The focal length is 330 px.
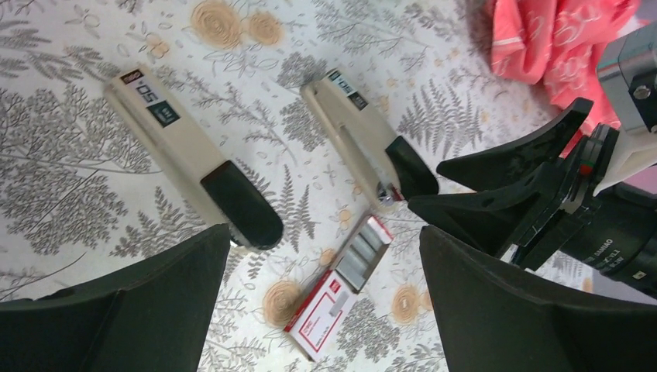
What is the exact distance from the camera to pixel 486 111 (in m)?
0.460

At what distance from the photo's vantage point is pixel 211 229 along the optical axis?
0.133 m

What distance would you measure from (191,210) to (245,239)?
64 mm

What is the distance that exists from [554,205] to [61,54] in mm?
309

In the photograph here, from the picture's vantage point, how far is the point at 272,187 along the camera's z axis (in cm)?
28.5

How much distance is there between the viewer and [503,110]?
0.484m

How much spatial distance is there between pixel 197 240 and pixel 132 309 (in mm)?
45

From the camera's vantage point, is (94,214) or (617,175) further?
(94,214)

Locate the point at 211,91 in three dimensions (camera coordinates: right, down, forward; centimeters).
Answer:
(-9.4, -7.7, 26.1)

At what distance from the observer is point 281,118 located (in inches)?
11.52

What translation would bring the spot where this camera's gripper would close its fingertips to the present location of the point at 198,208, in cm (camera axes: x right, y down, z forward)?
(-9.4, -0.5, 9.4)

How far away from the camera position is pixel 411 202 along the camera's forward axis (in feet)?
0.892

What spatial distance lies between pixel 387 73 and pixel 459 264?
0.981 feet

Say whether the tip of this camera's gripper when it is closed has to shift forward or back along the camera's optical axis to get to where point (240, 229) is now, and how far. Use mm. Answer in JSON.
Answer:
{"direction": "forward", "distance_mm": 62}

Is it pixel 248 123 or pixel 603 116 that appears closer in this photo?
pixel 248 123

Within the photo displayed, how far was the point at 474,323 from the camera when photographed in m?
0.095

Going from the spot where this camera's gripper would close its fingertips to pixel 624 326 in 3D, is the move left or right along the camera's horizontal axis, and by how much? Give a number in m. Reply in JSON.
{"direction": "right", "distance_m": 0.045}

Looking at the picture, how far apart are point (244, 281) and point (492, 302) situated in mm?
219

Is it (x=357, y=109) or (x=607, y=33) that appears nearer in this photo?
(x=357, y=109)

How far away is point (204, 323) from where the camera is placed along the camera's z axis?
0.401ft

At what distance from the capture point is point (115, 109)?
0.720ft

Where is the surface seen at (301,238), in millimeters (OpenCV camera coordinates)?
(-25, 43, 298)

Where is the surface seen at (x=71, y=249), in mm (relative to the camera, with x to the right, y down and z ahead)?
(-165, 38, 210)

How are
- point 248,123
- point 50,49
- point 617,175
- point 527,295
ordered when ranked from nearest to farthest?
1. point 527,295
2. point 617,175
3. point 50,49
4. point 248,123

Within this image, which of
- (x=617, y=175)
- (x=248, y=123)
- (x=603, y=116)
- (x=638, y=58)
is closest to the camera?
(x=638, y=58)

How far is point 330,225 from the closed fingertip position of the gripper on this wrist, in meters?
0.166

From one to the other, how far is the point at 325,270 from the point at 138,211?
0.163 m
